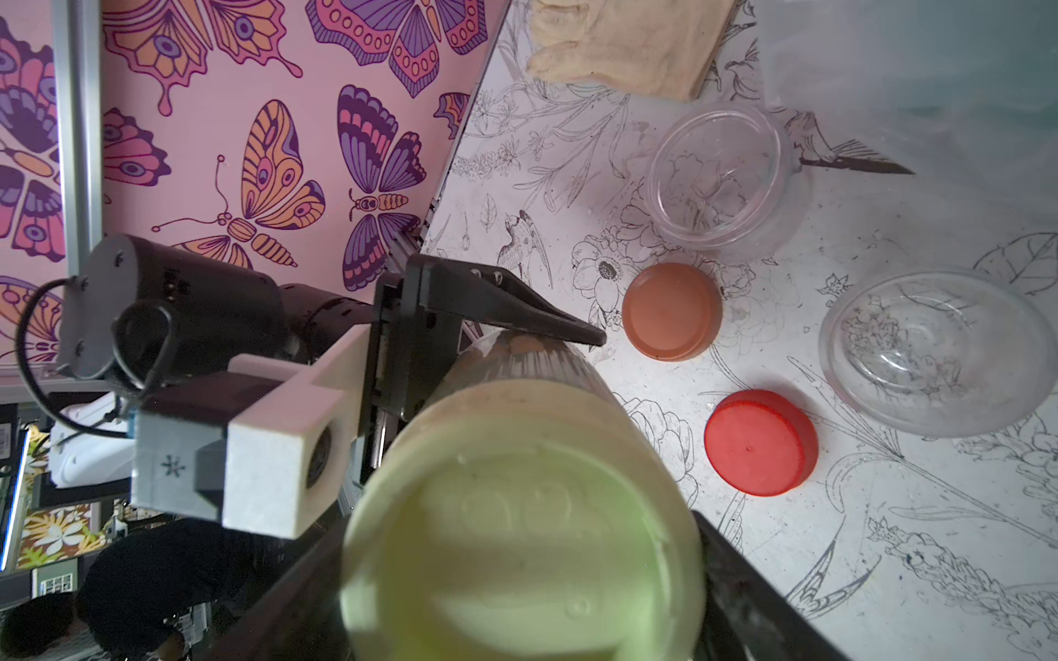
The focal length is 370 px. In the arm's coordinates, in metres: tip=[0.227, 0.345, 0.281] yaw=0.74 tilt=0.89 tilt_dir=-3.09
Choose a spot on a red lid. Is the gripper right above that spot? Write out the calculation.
Red lid: at (762, 444)
Where the gripper would land: (754, 414)
Gap right in the picture ~ 0.004 m
Gap up in the picture ~ -0.019 m
Picture right, in the arm's axes = (cos(yaw), sin(yaw)) = (cos(0.74), sin(0.74)) = (0.738, 0.674)
Picture up, in the arm's axes = (-sin(yaw), cos(yaw)) = (-0.674, 0.738)
Move = gap right * picture right + gap up * picture up = 0.004 * (0.738, 0.674) + (-0.019) * (-0.674, 0.738) = (0.016, -0.011) m
Target = tip + move = (0.227, 0.345) + (0.016, -0.011) = (0.243, 0.334) m
Length of the move = sqrt(0.016**2 + (-0.011)**2) = 0.019 m
Lined up (within 0.02 m)? 0.019 < 0.02, so yes
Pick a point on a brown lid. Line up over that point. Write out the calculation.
Brown lid: at (670, 310)
Where the gripper would land: (754, 414)
Gap right in the picture ~ -0.064 m
Gap up in the picture ~ 0.076 m
Picture right, in the arm's axes = (cos(yaw), sin(yaw)) = (cos(0.74), sin(0.74)) = (0.738, 0.674)
Picture up, in the arm's axes = (-sin(yaw), cos(yaw)) = (-0.674, 0.738)
Move = gap right * picture right + gap up * picture up = -0.064 * (0.738, 0.674) + 0.076 * (-0.674, 0.738) = (-0.098, 0.013) m
Target = tip + move = (0.227, 0.345) + (-0.098, 0.013) = (0.129, 0.358) m
Length of the move = sqrt((-0.098)**2 + 0.013**2) = 0.099 m
Lined up to begin with (within 0.02 m)? 0.099 >= 0.02, so no
